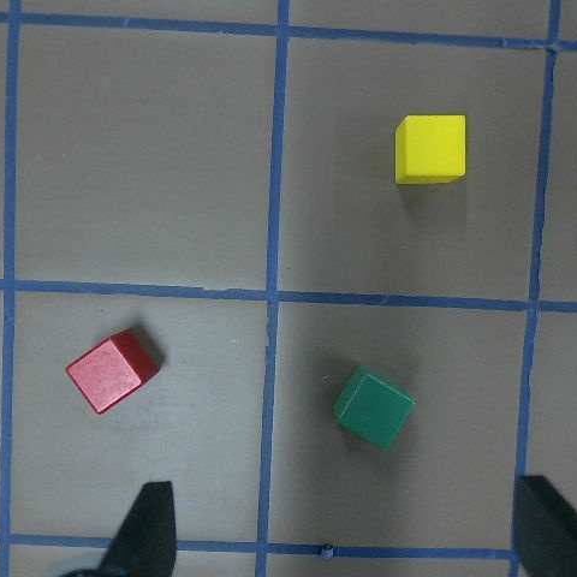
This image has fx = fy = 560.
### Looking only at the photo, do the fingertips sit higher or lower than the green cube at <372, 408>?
Lower

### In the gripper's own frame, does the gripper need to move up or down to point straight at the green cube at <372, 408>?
Down

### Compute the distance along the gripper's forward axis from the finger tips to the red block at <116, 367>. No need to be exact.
30 centimetres

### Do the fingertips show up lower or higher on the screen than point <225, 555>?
Higher

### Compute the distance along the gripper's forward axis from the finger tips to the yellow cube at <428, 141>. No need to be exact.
32 centimetres

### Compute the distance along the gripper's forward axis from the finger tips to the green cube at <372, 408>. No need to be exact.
30 centimetres

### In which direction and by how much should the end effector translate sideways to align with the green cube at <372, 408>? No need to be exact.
5 centimetres right

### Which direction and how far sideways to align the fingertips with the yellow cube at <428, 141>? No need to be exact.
9 centimetres right

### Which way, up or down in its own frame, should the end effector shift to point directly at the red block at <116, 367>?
Down

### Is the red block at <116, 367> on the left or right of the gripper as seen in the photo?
Left

